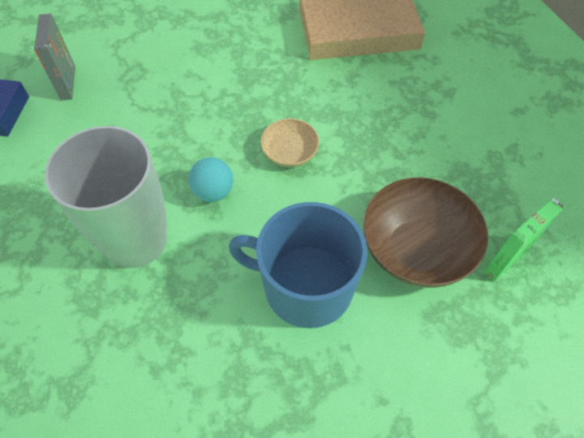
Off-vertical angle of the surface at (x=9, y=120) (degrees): 0 deg
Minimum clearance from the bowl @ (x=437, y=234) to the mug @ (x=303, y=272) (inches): 0.5 inches
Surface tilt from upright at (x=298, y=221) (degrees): 3 deg
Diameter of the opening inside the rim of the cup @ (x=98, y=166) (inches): 2.9 inches
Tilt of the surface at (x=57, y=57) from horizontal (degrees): 90 deg
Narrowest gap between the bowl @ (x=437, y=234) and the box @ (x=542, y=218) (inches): 0.3 inches
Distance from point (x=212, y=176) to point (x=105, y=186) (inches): 3.7 inches
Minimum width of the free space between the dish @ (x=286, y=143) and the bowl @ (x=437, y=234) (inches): 3.2 inches
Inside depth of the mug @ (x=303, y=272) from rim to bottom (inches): 2.7 inches
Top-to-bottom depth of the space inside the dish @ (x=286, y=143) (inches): 0.5 inches
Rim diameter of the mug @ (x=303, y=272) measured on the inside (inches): 3.1 inches
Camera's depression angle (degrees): 59 deg
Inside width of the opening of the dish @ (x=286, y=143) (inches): 2.2 inches
